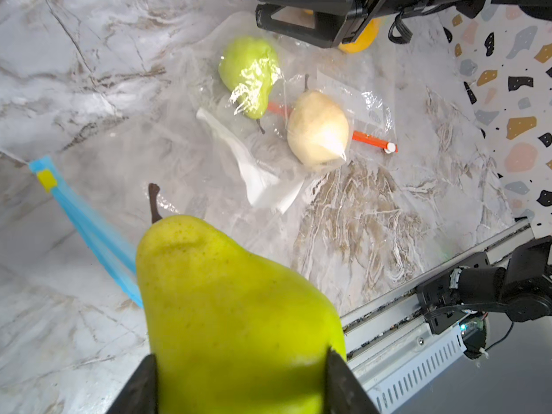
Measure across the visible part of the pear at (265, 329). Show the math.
Actual size ≈ 6.2 cm
Edge pixels: (150, 347), (340, 319)
Size in pixels = sqrt((340 - 150)^2 + (347 - 319)^2) = 192 px
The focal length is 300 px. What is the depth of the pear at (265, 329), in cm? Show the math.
Distance from the camera = focal length * actual size / size in pixels = 300 * 6.2 / 192 = 9.7 cm
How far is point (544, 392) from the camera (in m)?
0.54
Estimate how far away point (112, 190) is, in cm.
29.8
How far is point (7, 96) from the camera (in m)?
0.28
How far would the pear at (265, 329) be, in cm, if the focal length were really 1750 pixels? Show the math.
Distance from the camera = focal length * actual size / size in pixels = 1750 * 6.2 / 192 = 56.5 cm
